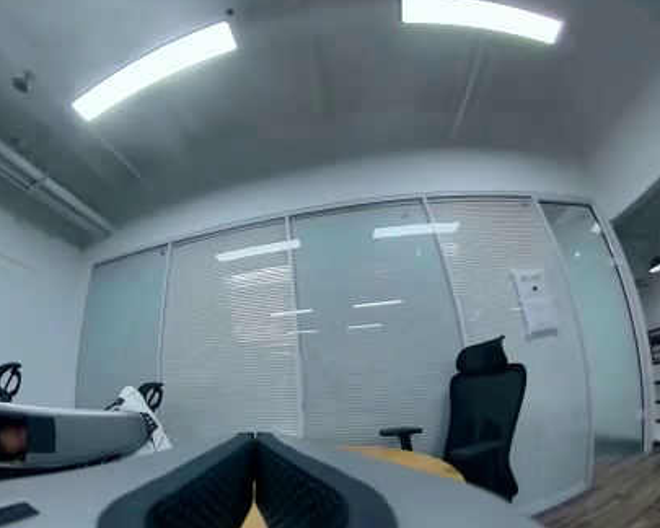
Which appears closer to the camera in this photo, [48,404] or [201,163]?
[48,404]

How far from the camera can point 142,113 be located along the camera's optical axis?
5.694ft

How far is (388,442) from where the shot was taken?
3.874ft

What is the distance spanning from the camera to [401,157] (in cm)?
212.3

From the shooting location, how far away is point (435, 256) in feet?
5.544

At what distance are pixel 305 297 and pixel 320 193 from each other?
865mm

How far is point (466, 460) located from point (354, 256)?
1.297m

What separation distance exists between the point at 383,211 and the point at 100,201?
2978 millimetres

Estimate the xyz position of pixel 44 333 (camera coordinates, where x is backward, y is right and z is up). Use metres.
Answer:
(-1.123, -2.396, -0.466)

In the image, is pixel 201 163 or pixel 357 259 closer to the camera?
pixel 357 259

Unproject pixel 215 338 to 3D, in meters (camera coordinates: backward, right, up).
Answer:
(-1.469, -0.760, -0.491)

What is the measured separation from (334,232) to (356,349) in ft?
2.717

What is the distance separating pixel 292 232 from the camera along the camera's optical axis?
71.76 inches

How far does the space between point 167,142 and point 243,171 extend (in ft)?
2.705

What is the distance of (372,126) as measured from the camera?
2315 millimetres

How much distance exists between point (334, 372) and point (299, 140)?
79.65 inches

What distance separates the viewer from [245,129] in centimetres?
231.6

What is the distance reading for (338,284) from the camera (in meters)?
1.625

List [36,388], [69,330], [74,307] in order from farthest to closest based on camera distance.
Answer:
[74,307], [69,330], [36,388]

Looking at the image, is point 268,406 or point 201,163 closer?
point 268,406

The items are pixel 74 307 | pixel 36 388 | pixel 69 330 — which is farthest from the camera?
pixel 74 307

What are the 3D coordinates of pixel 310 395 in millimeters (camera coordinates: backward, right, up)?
(-1313, -86, -767)

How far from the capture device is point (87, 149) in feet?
5.378
